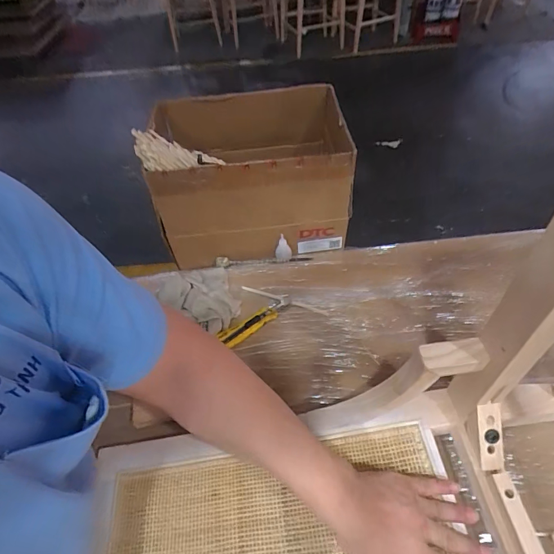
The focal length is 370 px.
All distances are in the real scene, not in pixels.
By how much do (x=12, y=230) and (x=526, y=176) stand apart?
7.194 ft

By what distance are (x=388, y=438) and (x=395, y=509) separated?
125 millimetres

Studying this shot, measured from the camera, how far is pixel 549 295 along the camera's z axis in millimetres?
322

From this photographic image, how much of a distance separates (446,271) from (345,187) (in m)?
0.28

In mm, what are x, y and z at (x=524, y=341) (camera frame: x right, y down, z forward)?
(241, 63, 360)

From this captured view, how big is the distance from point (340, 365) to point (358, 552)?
317 mm

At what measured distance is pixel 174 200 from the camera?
0.70 meters

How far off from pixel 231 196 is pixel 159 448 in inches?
17.75

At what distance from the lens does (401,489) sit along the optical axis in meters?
0.41

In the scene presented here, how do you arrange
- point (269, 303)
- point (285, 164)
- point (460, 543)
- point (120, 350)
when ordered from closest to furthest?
point (120, 350) < point (460, 543) < point (285, 164) < point (269, 303)

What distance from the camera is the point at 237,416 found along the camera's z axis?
1.249ft

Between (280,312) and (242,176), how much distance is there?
0.27m

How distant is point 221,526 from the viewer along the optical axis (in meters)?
0.49

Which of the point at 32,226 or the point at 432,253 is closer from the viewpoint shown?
the point at 32,226

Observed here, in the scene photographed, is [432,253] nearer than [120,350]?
No

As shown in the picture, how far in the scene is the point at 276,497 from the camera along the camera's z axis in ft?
1.61

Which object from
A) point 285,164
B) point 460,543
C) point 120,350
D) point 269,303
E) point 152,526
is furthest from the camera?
point 269,303

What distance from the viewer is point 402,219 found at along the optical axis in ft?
6.83

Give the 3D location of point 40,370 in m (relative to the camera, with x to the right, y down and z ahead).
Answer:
(-0.156, 0.062, 0.244)

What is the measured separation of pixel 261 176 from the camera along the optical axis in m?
0.69

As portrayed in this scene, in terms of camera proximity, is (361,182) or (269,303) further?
(361,182)

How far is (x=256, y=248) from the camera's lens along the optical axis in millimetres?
810

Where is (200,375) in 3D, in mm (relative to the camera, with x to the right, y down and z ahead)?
(-78, 102, 379)
